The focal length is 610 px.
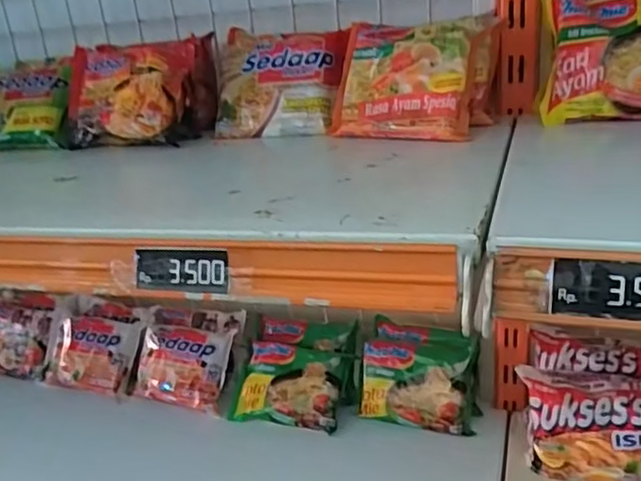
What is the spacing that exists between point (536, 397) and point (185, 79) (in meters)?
0.496

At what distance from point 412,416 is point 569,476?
17.9 centimetres

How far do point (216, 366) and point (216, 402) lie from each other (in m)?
0.046

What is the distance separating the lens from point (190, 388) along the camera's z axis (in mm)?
798

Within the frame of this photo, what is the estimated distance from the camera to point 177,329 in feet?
2.746

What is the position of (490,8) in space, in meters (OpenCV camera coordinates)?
(0.167, -0.227, 0.593)

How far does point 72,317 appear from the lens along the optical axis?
89.4 cm

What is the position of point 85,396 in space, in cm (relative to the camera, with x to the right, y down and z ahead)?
(-32.7, 21.7, 85.2)

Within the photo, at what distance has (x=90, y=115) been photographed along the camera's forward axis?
2.203 feet

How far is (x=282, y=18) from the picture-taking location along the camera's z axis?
0.686 m

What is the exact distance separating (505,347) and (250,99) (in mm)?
403

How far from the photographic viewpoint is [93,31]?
30.72 inches

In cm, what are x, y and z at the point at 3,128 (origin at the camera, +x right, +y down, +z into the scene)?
(-37.8, -13.4, 73.1)

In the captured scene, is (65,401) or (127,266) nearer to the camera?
(127,266)

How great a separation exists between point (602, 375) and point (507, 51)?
1.115 ft

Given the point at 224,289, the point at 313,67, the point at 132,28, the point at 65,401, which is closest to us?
the point at 224,289

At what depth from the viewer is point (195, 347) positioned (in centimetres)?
80.8

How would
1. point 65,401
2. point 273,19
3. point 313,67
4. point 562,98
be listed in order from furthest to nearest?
point 65,401, point 273,19, point 313,67, point 562,98

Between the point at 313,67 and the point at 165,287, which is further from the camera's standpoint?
the point at 313,67

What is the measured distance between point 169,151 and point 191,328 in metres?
0.289

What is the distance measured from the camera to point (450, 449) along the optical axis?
2.233 ft

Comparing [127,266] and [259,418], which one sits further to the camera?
[259,418]

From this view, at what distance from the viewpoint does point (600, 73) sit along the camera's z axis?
20.04 inches
